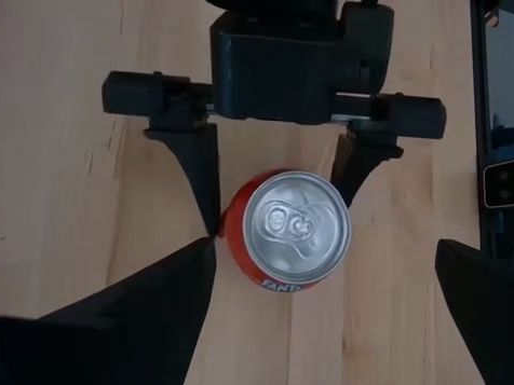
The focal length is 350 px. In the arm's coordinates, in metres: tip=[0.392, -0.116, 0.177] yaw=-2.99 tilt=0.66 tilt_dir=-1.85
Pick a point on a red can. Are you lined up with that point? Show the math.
Red can: at (286, 220)
Going straight down, the gripper lands at: (286, 267)
Error right in the picture ≈ -0.001 m
Error up in the picture ≈ 0.021 m
Picture right, in the arm's axes = (cos(yaw), sin(yaw)) = (cos(-2.99), sin(-2.99)) = (-0.989, -0.151)
Picture up, in the arm's axes = (-sin(yaw), cos(yaw)) = (0.151, -0.989)
Move = error right × picture right + error up × picture up = -0.001 × (-0.989, -0.151) + 0.021 × (0.151, -0.989) = (0.004, -0.021) m
Target = tip + move = (0.392, -0.116) + (0.004, -0.021) = (0.396, -0.137) m
Distance to move = √(0.004² + (-0.021)²) = 0.021 m
Lined up (within 0.02 m)? 0.021 ≥ 0.02, so no
